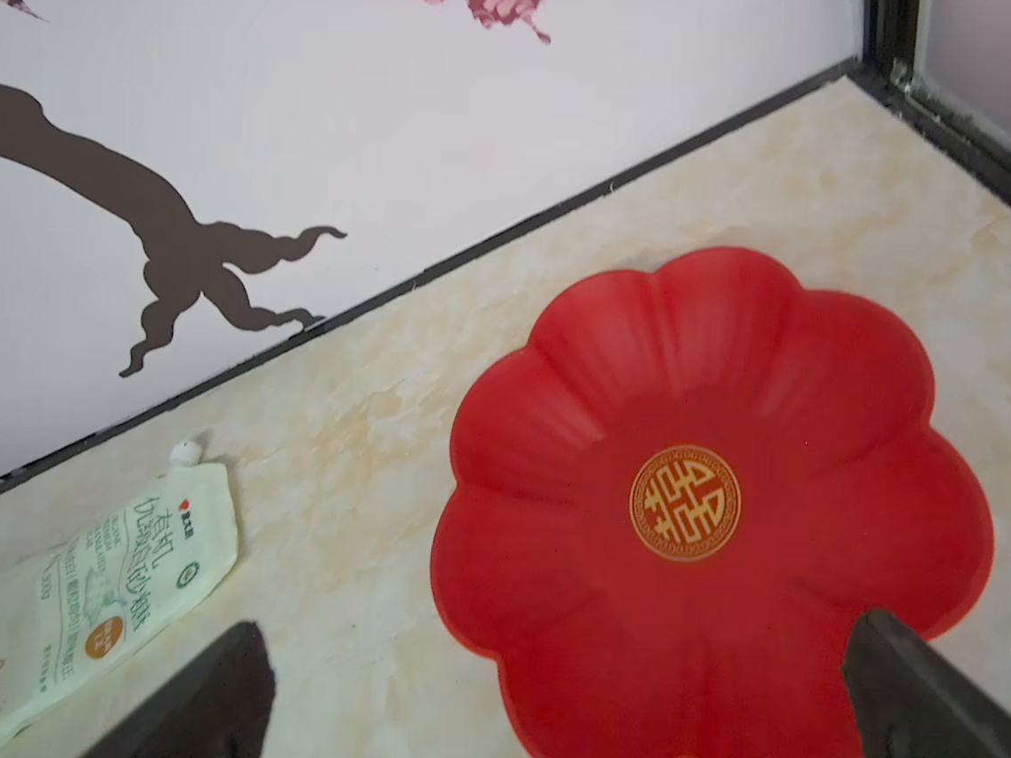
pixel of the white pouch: (102, 593)
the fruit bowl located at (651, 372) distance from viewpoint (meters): 0.367
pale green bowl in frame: No
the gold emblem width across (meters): 0.060
